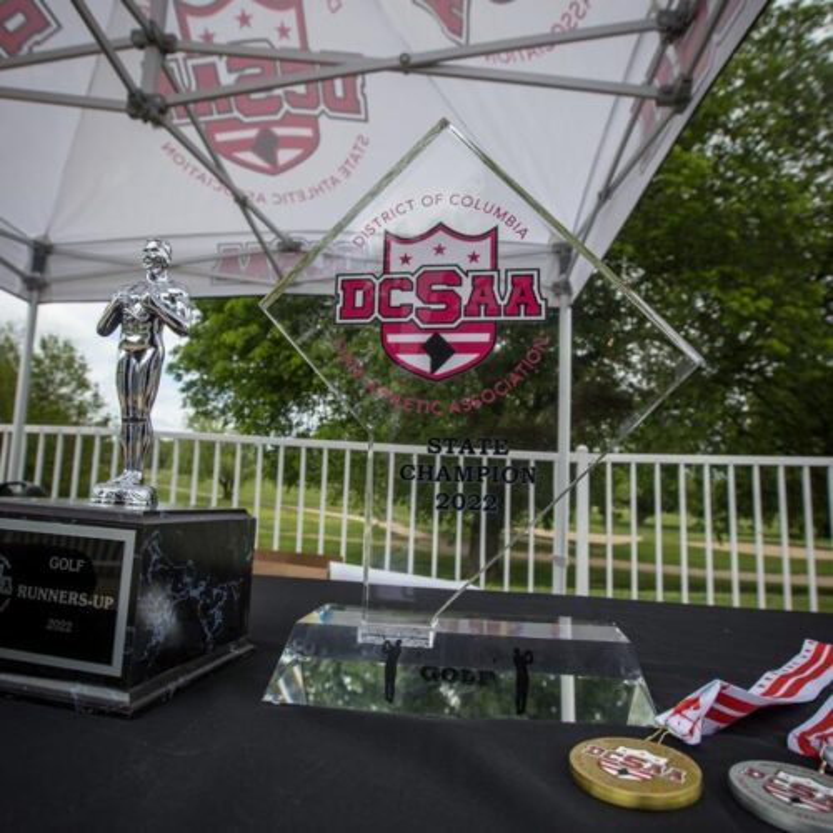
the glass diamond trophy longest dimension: 34.5 cm
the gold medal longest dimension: 5.4 cm
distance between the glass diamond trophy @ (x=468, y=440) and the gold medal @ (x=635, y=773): 19.0 cm
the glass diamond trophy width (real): 22.6 cm
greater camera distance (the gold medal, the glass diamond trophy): the glass diamond trophy
